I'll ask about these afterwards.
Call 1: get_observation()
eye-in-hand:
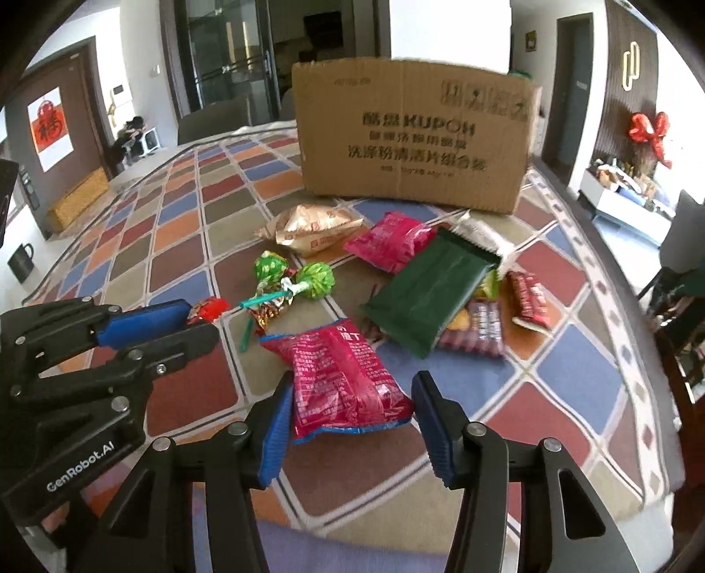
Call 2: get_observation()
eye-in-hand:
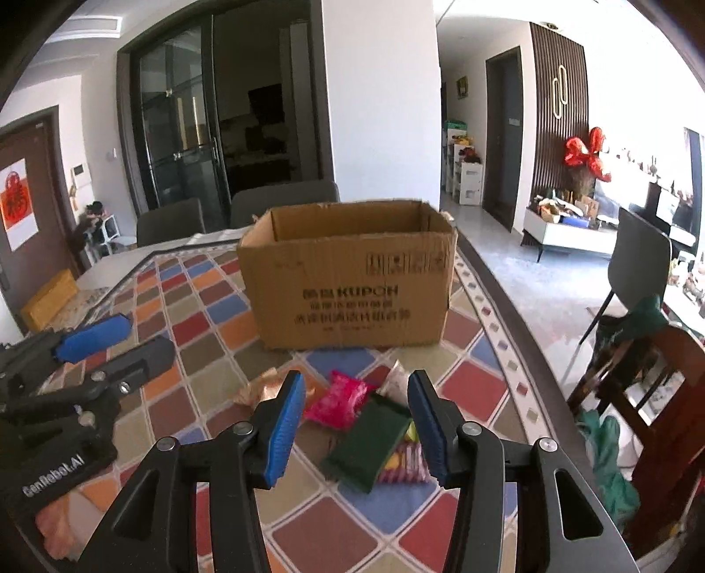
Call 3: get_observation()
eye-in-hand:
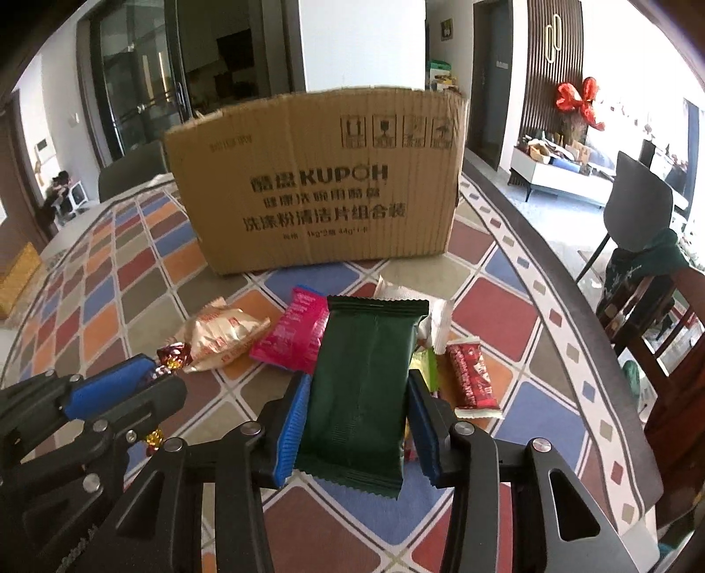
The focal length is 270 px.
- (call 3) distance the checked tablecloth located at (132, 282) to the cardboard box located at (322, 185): 28 cm.
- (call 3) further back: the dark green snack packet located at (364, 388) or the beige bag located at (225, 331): The beige bag.
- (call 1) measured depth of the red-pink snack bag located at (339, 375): 11 cm.
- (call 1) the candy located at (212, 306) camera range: 13 cm.
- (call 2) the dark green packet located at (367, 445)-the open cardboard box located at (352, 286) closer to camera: The dark green packet.
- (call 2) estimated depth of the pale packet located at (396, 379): 27 cm.
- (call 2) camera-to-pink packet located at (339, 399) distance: 25 cm.
